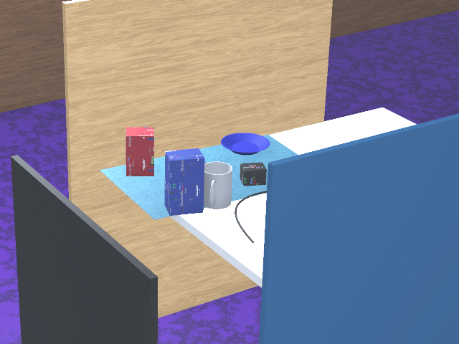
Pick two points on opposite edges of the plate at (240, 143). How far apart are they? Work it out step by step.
Actual size: about 14.9 cm
Edges: (221, 143), (269, 143)
Size in pixels = 269 - 221 = 48 px
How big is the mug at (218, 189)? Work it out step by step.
Actual size: about 13.4 cm
Edges: (218, 162), (218, 208)
Size in pixels = 208 - 162 = 46 px
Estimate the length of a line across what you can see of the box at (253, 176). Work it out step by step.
Actual size: about 6.5 cm
Edges: (252, 162), (254, 184)
Size in pixels = sqrt((254 - 252)^2 + (184 - 162)^2) = 22 px
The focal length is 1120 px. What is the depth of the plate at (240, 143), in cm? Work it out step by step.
Depth = focal length * actual size / size in pixels = 1120 * 14.9 / 48 = 347.7 cm
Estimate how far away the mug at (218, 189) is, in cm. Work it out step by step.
Depth = focal length * actual size / size in pixels = 1120 * 13.4 / 46 = 326.3 cm
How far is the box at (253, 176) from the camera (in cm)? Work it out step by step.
Depth = focal length * actual size / size in pixels = 1120 * 6.5 / 22 = 330.9 cm
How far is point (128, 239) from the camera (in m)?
3.846
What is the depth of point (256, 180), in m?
3.246
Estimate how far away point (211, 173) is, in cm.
315.0
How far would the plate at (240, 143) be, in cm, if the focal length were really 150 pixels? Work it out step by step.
Depth = focal length * actual size / size in pixels = 150 * 14.9 / 48 = 46.6 cm
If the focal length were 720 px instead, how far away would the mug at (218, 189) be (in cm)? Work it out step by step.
Depth = focal length * actual size / size in pixels = 720 * 13.4 / 46 = 209.7 cm
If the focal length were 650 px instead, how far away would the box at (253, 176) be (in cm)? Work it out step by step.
Depth = focal length * actual size / size in pixels = 650 * 6.5 / 22 = 192.0 cm
